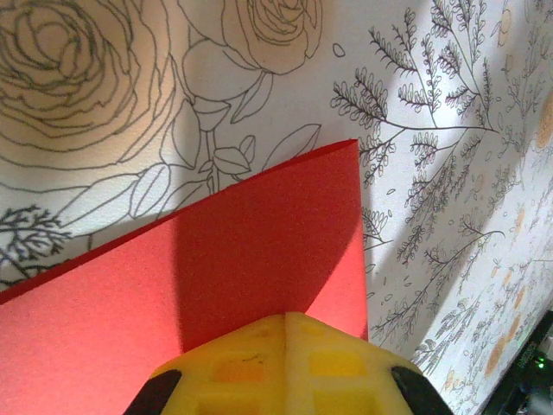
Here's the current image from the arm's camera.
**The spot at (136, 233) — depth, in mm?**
61 mm

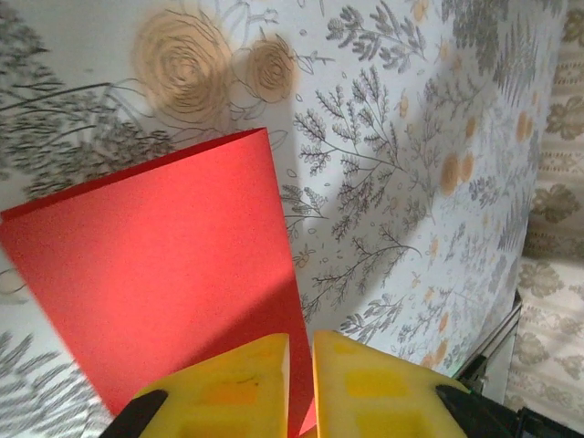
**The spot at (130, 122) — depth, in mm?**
121 mm

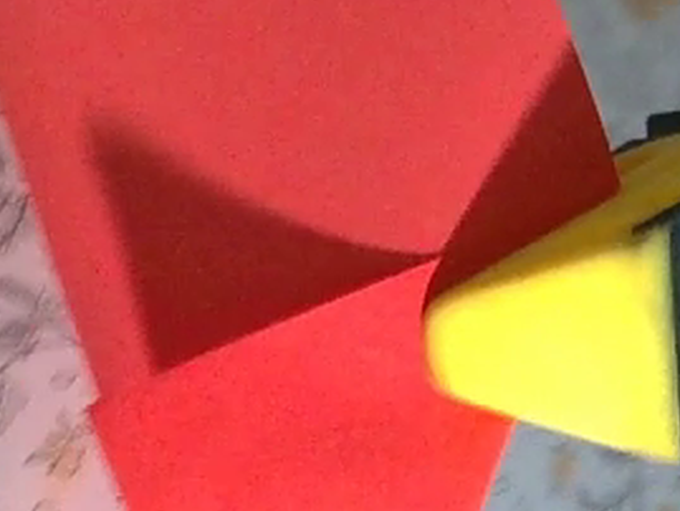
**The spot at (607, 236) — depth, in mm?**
154 mm

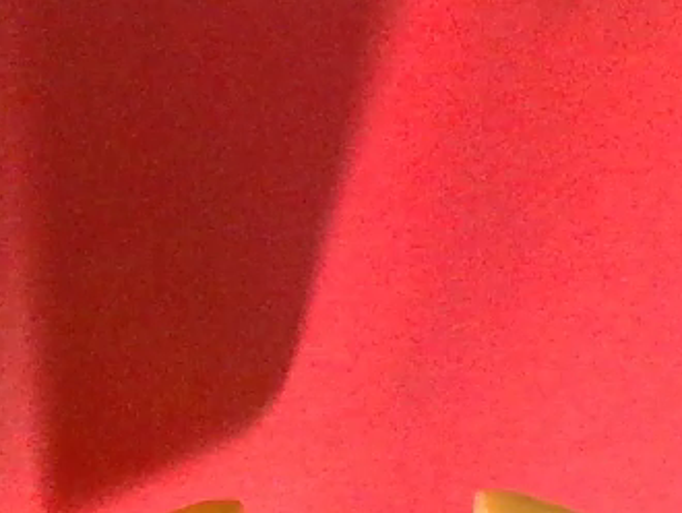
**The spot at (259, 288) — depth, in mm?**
98 mm

